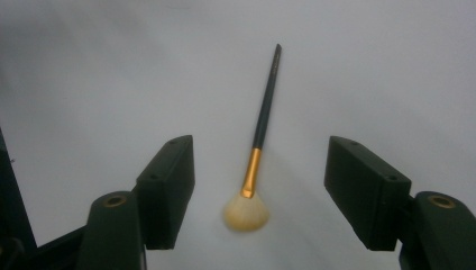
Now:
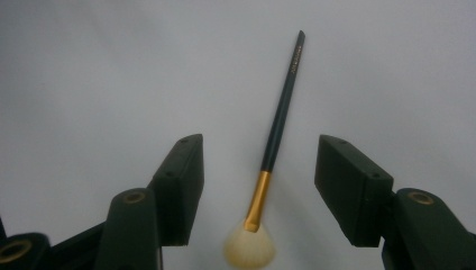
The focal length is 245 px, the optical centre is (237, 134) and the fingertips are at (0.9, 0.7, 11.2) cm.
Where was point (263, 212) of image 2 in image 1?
[257, 182]
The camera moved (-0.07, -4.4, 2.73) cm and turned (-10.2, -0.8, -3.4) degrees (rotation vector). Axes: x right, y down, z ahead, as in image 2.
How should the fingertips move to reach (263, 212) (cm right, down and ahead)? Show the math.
Same point in image 1: (257, 182)
Lens distortion: small
With the camera's turn undone = (257, 182) rotated by (10.2, 0.8, 3.4) degrees = (258, 139)
Shift in y = 139 - 212 = -73 px
Pixels from centre = 139 - 134 = 5 px
Depth = (focal length · move down - pixels from centre · move ahead) / shift = (245 · (-4.4) - 5 · 2.73) / (-73) = (-1078 - 13.65) / (-73) = -1091.65 / (-73) = 15.0 cm
Right of the camera = (x - centre x) · depth / focal length = (263 - 237) · 15.0 / 245 = 1.6 cm
Down from the camera = (y - centre y) · depth / focal length = (212 - 134) · 15.0 / 245 = 4.8 cm
From the fingertips = (right, down, depth) - fingertips = (1.6, 4.8, 15.0) - (0.9, 0.7, 11.2) = (0.7, 4.1, 3.8) cm
Between the fingers? no
